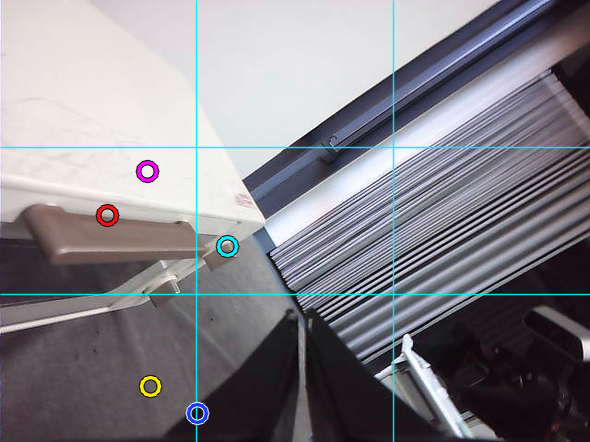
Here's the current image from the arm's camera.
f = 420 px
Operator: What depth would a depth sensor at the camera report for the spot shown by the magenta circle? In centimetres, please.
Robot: 27.0cm.
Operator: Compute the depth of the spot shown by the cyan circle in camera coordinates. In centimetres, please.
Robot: 42.8cm.
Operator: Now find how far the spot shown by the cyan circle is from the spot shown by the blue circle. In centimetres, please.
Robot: 36.2cm.
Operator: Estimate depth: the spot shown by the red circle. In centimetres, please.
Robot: 23.1cm.
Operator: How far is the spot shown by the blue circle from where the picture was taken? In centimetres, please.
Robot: 7.2cm.
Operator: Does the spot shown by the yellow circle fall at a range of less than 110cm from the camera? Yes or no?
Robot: Yes.
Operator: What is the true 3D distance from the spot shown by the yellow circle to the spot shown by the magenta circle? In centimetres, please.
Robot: 30.0cm.
